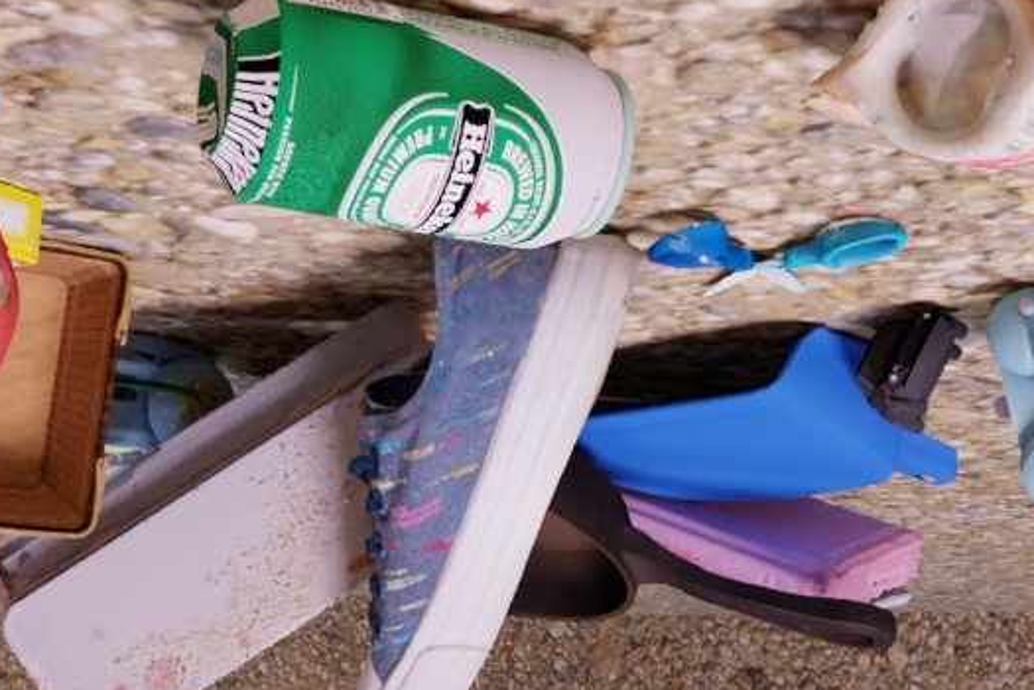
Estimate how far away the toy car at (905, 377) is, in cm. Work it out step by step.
Endpoints: (938, 308), (884, 419)
Actual span ≈ 5.2 cm
Span in pixels = √((938 − 884)² + (419 − 308)²) = 123 px
Focal length ≈ 1810 px
Distance = focal length × actual span / span in pixels = 1810 × 5.2 / 123 = 76.5 cm
